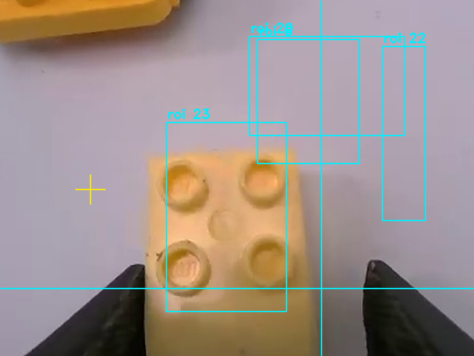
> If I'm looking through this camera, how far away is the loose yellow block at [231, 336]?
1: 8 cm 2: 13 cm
1: 8 cm
